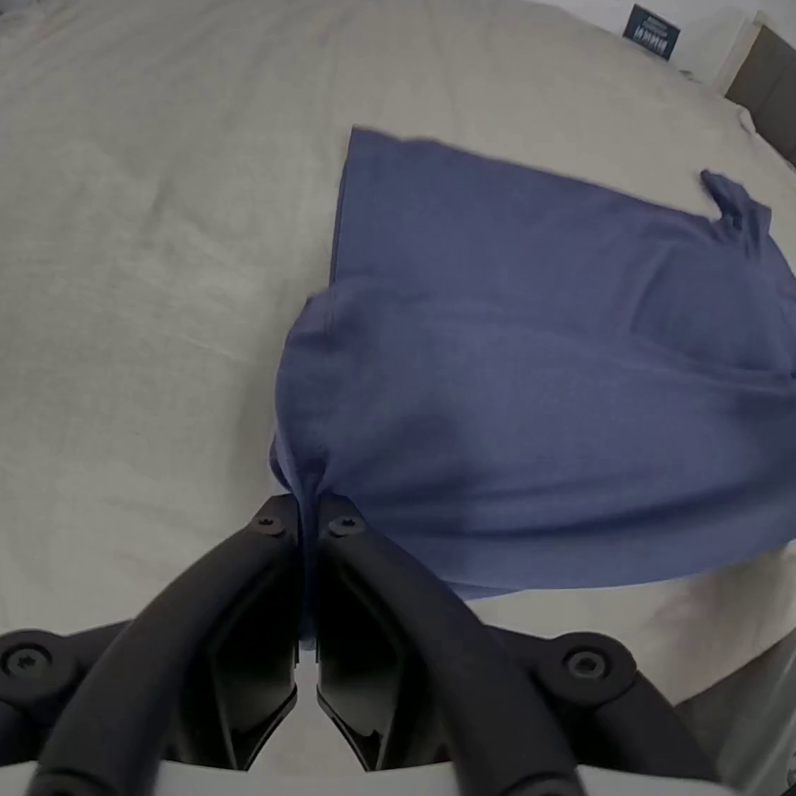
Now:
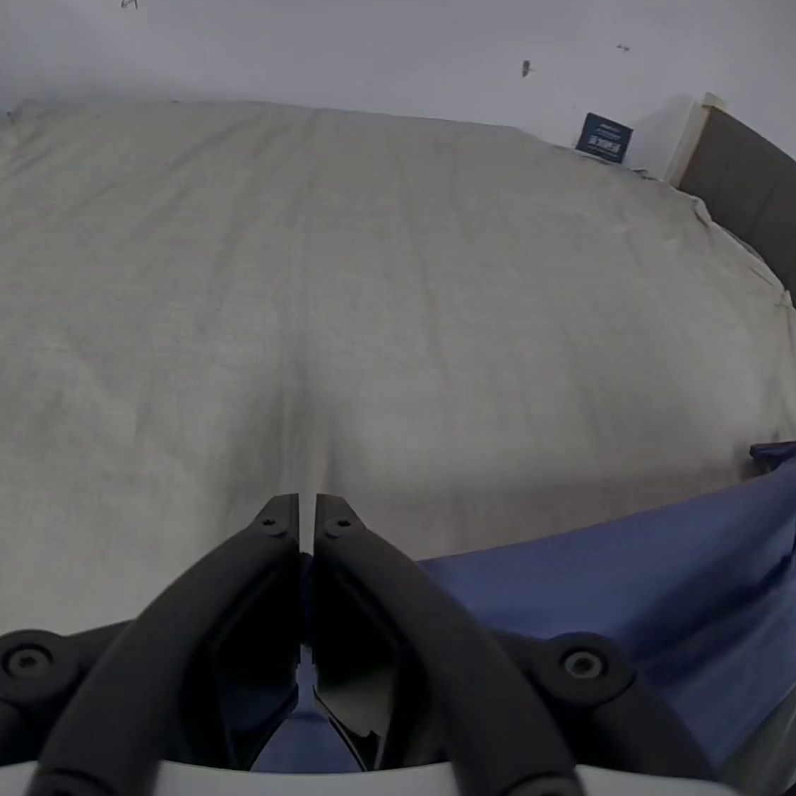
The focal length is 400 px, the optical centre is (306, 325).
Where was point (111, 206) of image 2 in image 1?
[141, 45]
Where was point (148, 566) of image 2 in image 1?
[156, 322]
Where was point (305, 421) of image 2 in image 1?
[324, 195]
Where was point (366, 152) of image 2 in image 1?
[399, 4]
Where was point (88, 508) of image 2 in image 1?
[103, 275]
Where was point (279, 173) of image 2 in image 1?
[309, 15]
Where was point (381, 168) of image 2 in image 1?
[413, 17]
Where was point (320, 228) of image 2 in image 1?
[348, 54]
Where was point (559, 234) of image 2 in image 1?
[593, 93]
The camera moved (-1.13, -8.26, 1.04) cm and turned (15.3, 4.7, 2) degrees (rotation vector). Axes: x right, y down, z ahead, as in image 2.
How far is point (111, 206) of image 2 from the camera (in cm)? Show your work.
In image 1: (141, 45)
Lens distortion: too large to triangulate
Depth ≈ 45.1 cm
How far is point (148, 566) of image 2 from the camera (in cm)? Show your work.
In image 1: (156, 322)
Lens distortion: too large to triangulate
Depth ≈ 19.6 cm
